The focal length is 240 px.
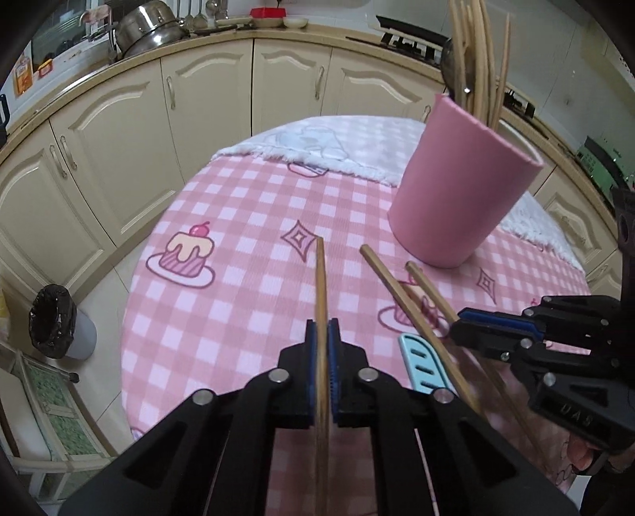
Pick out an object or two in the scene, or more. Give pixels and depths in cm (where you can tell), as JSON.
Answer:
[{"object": "lined bin", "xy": [56, 322]}, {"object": "light blue slotted utensil", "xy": [421, 365], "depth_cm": 12.7}, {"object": "pink cup", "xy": [457, 199], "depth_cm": 12.5}, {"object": "wooden chopstick", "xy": [320, 278], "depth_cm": 14.6}, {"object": "pink checked tablecloth", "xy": [238, 326], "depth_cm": 12.9}, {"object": "white fluffy towel", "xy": [357, 151], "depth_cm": 24.2}]

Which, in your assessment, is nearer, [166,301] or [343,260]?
[166,301]

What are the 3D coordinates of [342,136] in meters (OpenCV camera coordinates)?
(0.026, -0.151, 0.257)

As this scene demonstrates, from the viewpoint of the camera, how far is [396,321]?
0.145 metres

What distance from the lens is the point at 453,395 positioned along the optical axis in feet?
0.207

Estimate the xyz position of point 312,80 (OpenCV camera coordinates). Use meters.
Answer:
(-0.028, -0.700, 0.728)

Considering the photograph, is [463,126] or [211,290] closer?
[463,126]

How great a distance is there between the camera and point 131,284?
0.130 m

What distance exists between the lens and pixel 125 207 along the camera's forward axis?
2.419ft

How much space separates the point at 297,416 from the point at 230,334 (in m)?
0.074

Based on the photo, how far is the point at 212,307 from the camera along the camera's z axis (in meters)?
0.132

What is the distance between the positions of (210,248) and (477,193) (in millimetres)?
171

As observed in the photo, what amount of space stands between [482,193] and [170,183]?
1.125 meters

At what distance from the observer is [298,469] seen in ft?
0.299

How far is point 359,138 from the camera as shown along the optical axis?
0.260 metres

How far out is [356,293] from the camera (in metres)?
0.152

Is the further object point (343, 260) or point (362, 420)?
point (343, 260)

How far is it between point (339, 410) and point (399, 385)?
0.022 metres
